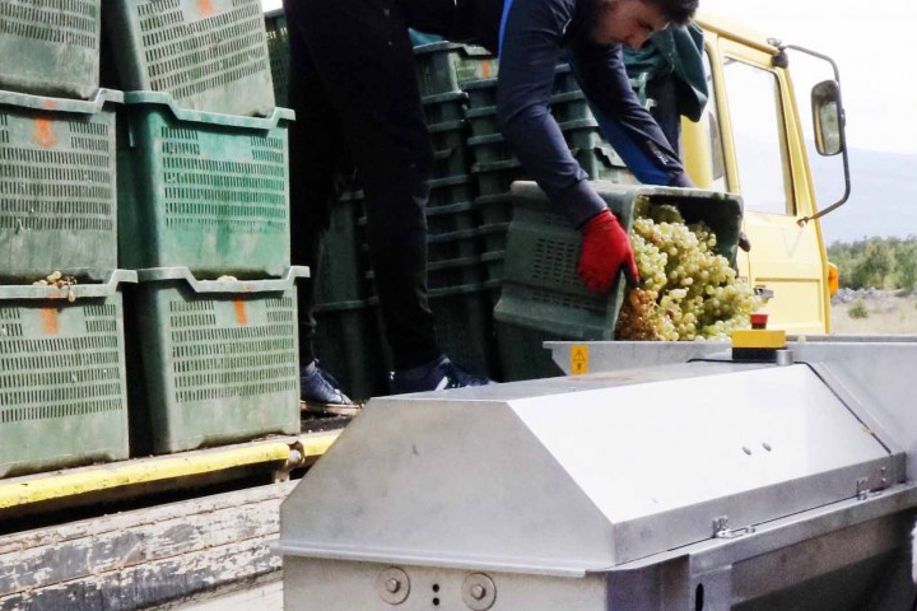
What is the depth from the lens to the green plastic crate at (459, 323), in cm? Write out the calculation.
Edges: (457, 267), (468, 371)
True size across the view ≈ 35.0 cm
Size in pixels = √((468 - 457)² + (371 - 267)²) = 105 px
Focal length ≈ 1740 px
Distance from the camera = focal length · true size / size in pixels = 1740 · 35.0 / 105 = 580.0 cm
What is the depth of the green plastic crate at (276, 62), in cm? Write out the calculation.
Edges: (273, 9), (285, 106)
True size across the view ≈ 34.9 cm
Size in pixels = √((285 - 273)² + (106 - 9)²) = 98 px
Distance from the camera = focal length · true size / size in pixels = 1740 · 34.9 / 98 = 619.7 cm
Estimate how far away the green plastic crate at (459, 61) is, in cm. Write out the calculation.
Edges: (416, 66), (496, 66)
True size across the view ≈ 27.4 cm
Size in pixels = 496 - 416 = 80 px
Distance from the camera = focal length · true size / size in pixels = 1740 · 27.4 / 80 = 596.0 cm
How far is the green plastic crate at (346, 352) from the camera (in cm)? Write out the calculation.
Edges: (359, 302), (359, 402)
True size across the view ≈ 34.4 cm
Size in pixels = 402 - 302 = 100 px
Distance from the camera = focal length · true size / size in pixels = 1740 · 34.4 / 100 = 598.6 cm
